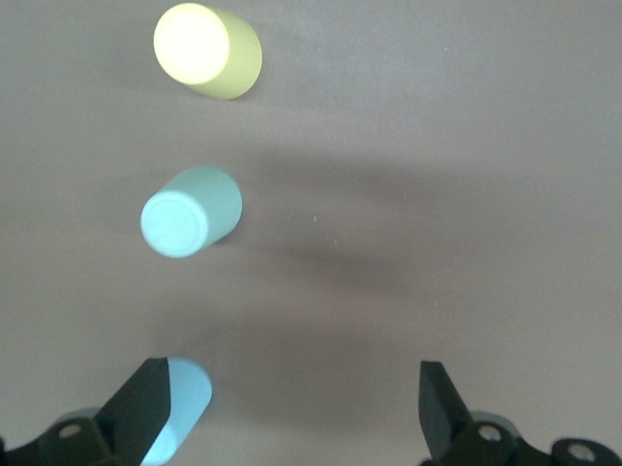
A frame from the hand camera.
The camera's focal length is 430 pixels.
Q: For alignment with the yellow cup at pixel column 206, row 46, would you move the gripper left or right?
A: left
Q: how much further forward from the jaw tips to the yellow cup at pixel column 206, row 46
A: 16.5 centimeters
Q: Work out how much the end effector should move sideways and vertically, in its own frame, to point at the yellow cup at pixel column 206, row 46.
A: left: 7.5 centimeters, up: 16.5 centimeters
